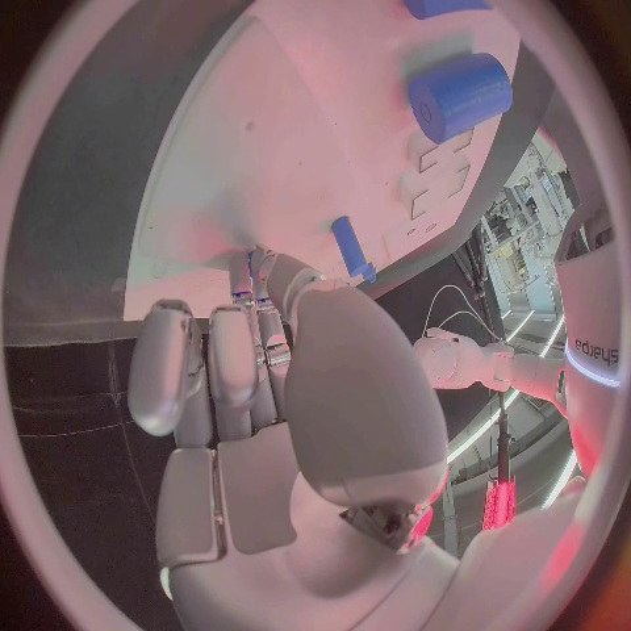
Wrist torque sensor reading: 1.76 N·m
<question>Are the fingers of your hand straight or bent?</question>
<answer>Your fingers are bent.</answer>
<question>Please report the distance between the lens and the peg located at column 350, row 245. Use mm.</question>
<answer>131</answer>
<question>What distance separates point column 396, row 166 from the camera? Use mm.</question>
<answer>114</answer>
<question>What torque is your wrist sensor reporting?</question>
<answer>1.76 N·m</answer>
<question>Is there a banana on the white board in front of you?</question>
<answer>No, there is no banana on the board.</answer>
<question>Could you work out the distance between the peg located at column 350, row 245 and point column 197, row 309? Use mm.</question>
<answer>178</answer>
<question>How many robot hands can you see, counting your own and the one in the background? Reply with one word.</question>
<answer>Two</answer>
